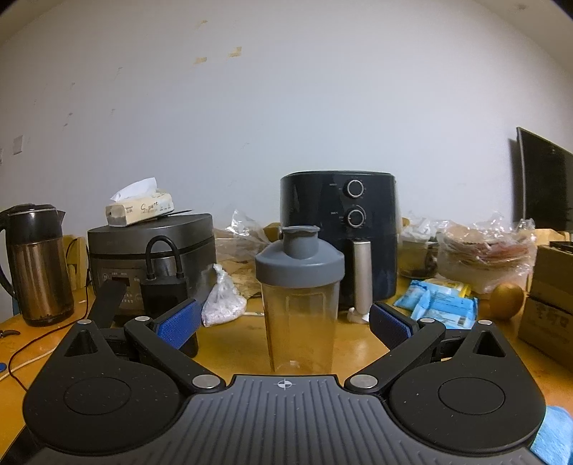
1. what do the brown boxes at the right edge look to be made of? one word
Cardboard
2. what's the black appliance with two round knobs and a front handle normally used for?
It's used for cooking food with hot air.
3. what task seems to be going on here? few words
grasping a lidded bottle
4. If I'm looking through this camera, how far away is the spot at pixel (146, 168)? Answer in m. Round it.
0.87 m
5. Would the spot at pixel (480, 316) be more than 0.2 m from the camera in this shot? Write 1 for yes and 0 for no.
1
